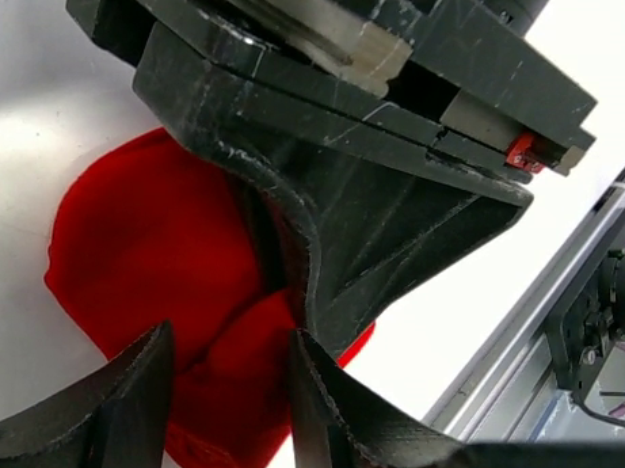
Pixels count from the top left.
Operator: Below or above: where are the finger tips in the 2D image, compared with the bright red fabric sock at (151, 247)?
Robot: Below
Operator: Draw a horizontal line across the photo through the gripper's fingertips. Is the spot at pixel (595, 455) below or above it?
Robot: Below
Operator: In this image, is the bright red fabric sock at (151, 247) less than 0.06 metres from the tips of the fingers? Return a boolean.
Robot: True
